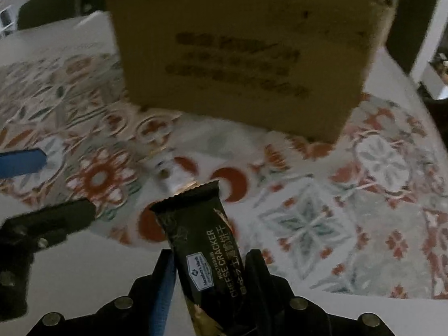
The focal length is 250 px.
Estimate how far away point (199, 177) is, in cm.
20.8
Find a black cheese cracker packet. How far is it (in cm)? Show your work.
Location: (192, 217)
Edges: (181, 286), (242, 266)
Apparent size = sqrt((242 - 181)^2 + (286 - 266)^2) = 64 px
True size ≈ 3.0 cm
Depth = focal length * true size / apparent size = 250 * 3.0 / 64 = 11.7 cm
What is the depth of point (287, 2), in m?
0.130
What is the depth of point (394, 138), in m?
0.244
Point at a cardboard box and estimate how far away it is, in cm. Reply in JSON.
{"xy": [257, 44], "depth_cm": 16.6}
